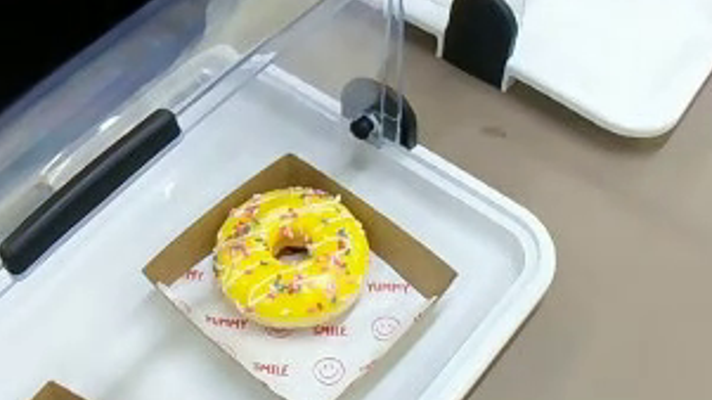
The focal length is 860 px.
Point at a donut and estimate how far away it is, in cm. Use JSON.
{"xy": [292, 249], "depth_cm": 51.7}
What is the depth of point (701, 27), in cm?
66.2
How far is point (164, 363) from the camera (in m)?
0.50
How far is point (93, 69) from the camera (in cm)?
38.2
